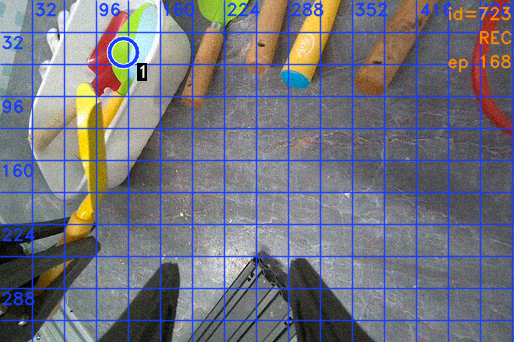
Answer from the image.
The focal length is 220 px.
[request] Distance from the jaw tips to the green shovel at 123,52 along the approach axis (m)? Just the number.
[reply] 0.263
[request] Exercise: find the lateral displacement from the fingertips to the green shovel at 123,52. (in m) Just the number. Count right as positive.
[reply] -0.155
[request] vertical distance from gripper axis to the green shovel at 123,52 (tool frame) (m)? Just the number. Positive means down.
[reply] -0.073
